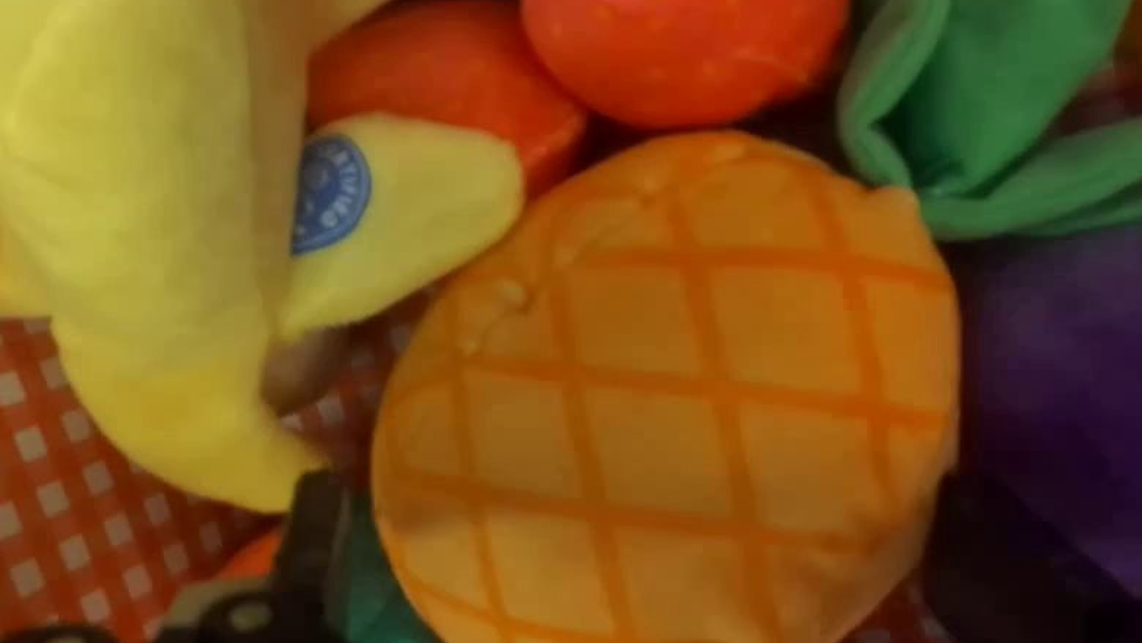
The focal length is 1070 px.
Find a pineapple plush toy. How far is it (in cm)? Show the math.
Location: (665, 429)
Opposite edges: (511, 235), (862, 618)
Size in pixels = √((862 - 511)² + (618 - 235)²) = 520 px
Real size ≈ 7.2 cm
Distance = focal length · real size / size in pixels = 1070 · 7.2 / 520 = 14.8 cm
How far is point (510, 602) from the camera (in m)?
0.15
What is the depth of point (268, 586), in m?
0.12
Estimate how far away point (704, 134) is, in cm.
15.9
